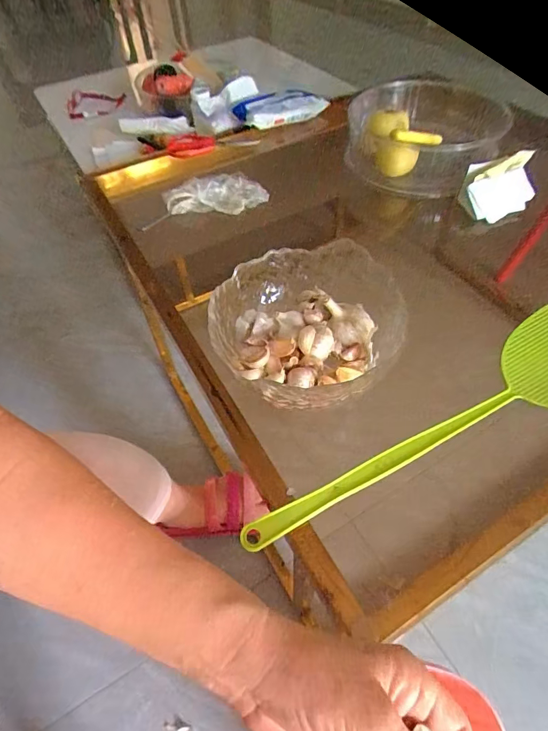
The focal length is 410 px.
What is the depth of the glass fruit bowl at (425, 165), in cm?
67.4
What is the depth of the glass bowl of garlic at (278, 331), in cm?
41.3
